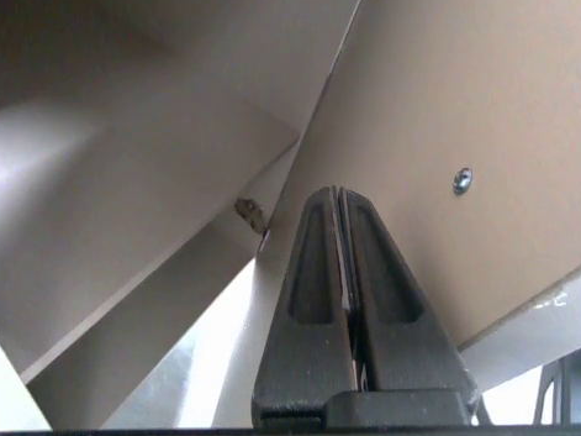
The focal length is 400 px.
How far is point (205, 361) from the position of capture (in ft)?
2.339

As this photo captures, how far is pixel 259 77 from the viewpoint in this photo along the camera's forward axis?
0.498 metres

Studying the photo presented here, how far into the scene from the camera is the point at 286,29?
446mm

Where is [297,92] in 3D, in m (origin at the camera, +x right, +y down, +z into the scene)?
(0.009, -0.153, 0.491)

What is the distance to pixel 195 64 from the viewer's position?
0.523m

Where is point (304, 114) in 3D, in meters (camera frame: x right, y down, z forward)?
(0.017, -0.131, 0.509)

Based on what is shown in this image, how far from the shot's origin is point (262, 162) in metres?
0.475

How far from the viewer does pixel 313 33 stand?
43.8 centimetres

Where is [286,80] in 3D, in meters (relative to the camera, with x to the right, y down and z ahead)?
(-0.004, -0.165, 0.488)

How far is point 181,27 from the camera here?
497 millimetres

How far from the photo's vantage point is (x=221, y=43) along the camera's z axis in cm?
48.9

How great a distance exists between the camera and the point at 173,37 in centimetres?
51.0
